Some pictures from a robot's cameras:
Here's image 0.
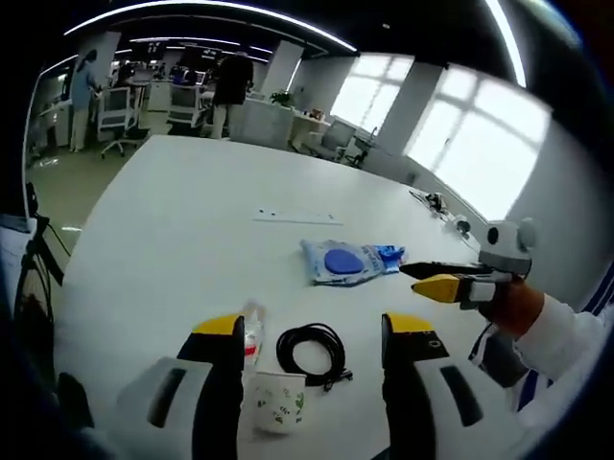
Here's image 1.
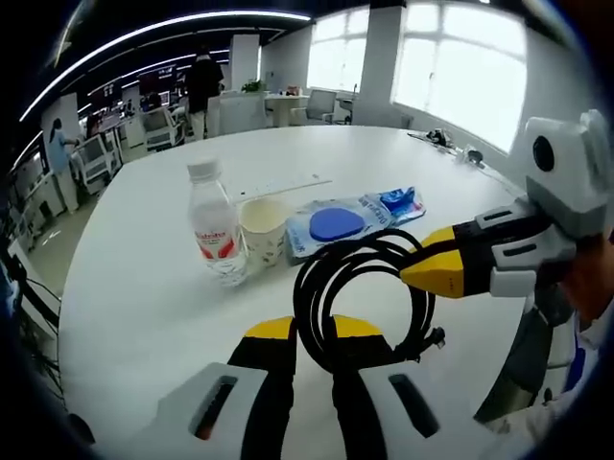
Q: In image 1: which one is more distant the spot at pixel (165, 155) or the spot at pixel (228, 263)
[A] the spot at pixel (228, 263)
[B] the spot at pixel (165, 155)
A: B
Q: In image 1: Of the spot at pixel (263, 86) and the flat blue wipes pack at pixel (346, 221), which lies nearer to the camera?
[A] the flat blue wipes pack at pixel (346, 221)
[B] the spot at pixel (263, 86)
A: A
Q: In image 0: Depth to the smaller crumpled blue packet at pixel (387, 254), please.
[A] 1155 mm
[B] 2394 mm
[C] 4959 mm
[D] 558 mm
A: D
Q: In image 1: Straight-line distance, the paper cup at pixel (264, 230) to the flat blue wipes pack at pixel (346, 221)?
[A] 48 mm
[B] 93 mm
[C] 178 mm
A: C
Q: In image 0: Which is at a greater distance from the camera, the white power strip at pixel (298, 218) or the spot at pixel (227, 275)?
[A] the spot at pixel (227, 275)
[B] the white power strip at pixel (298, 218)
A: B
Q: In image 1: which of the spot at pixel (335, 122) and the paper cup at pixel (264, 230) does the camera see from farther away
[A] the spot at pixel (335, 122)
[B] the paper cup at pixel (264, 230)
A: A
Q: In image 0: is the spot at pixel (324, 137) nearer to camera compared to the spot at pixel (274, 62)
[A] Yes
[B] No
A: A
